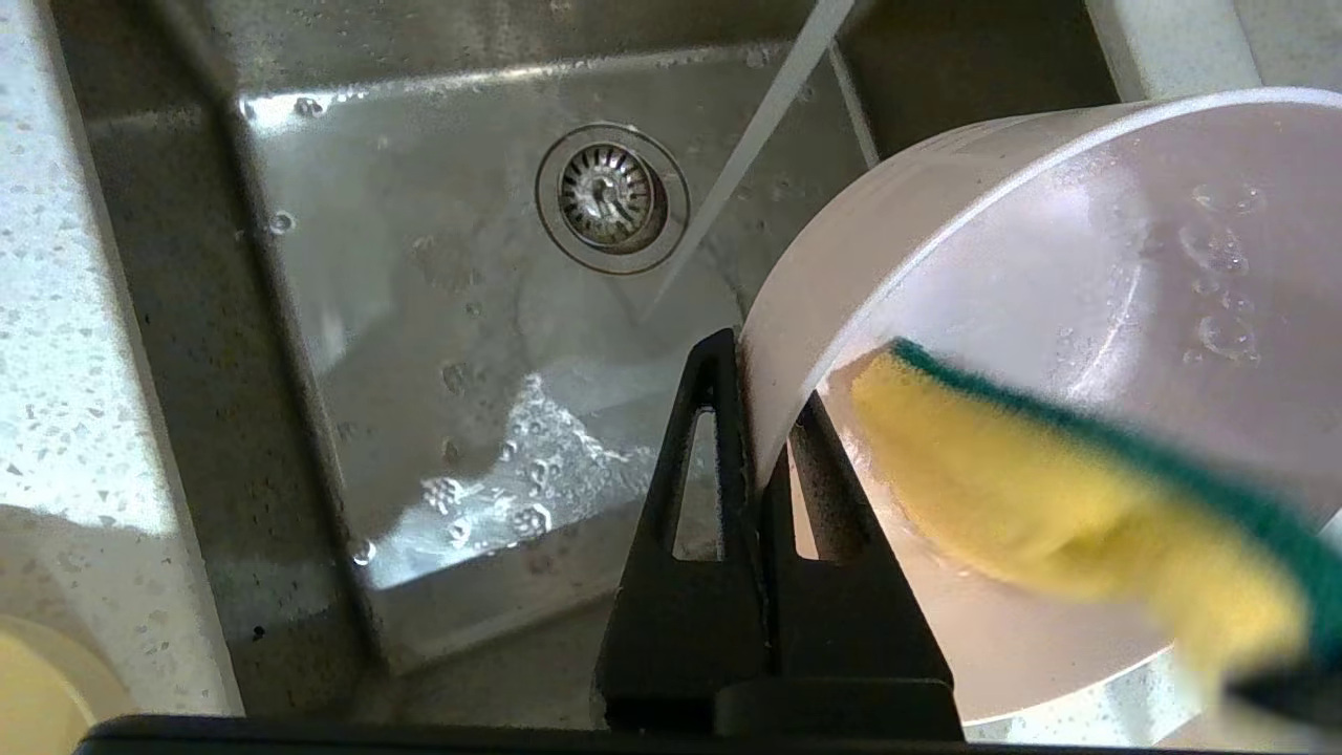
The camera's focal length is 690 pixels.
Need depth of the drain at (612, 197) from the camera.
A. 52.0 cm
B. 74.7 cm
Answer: A.
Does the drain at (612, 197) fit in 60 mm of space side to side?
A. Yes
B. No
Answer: B.
